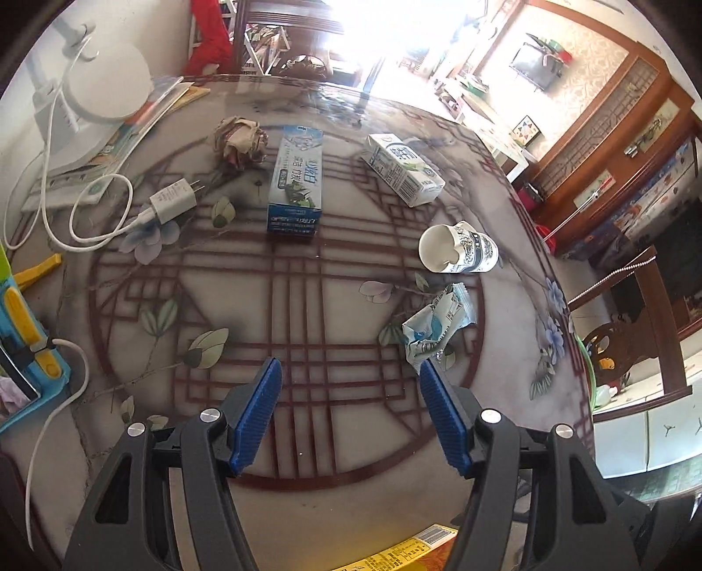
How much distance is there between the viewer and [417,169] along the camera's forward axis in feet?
0.98

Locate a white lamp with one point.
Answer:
[99, 88]

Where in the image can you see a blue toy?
(22, 333)

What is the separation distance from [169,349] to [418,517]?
24.6 cm

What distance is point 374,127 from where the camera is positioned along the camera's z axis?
397 mm

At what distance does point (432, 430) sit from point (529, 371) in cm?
16.4

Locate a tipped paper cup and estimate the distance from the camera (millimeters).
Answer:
[459,252], 250 millimeters

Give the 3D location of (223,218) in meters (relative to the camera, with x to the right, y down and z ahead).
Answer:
(-0.125, -0.075, 0.234)

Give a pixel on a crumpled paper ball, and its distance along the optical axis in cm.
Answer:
(240, 142), 21.8 cm

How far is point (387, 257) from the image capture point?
0.894 feet

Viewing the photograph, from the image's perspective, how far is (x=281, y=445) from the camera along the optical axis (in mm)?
169

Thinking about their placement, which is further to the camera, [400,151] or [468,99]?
[468,99]

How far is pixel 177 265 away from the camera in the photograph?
0.20 m

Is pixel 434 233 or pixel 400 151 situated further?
pixel 400 151

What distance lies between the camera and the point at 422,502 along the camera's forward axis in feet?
0.57

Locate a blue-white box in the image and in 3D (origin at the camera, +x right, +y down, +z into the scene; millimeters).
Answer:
(296,188), at (-50, -97, 227)

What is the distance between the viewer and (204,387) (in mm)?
169

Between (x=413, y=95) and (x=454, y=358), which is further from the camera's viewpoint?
(x=413, y=95)

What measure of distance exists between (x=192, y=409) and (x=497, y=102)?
380.3cm

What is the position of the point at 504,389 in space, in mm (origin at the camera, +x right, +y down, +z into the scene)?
(167, 102, 248)

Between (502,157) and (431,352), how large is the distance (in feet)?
8.75

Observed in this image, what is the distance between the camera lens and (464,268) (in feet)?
0.89

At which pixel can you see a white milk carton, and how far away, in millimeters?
(402, 169), 296 millimeters
